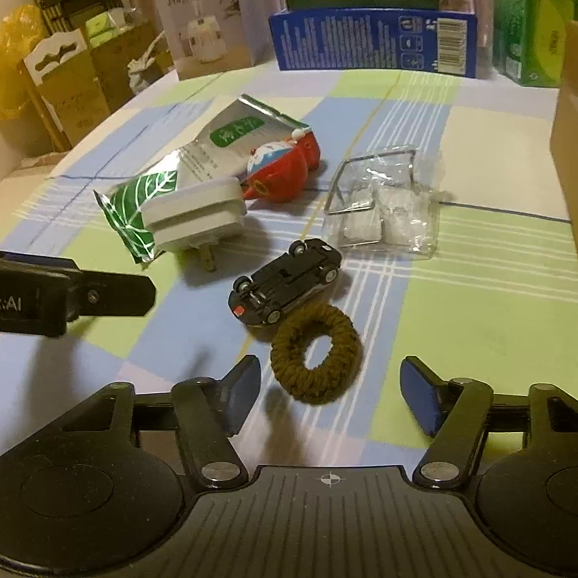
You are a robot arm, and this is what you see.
If the black toy car should be pushed away from the white plug adapter, do the fingers go on its left or right side in the camera image?
left
If a robot correctly reported which side of the white plug adapter the black toy car is on, what did it report, left or right?
right
